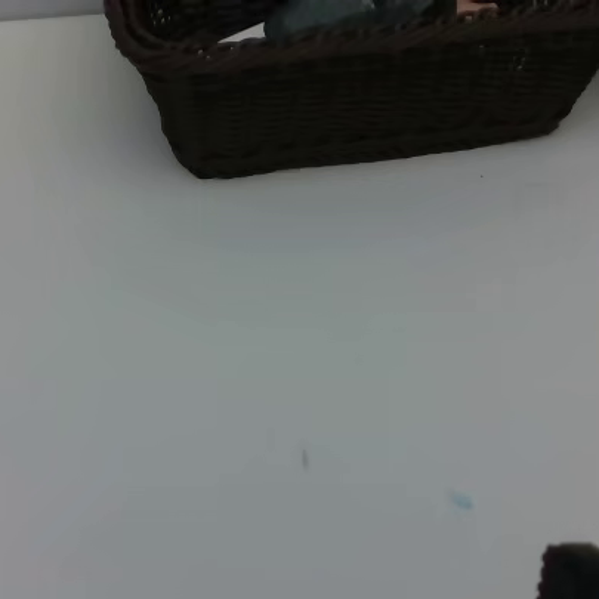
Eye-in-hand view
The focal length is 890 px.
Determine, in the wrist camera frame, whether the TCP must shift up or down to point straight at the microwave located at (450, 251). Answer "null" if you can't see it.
null
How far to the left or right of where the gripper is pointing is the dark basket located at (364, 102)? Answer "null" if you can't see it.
Around 6.9 cm right.
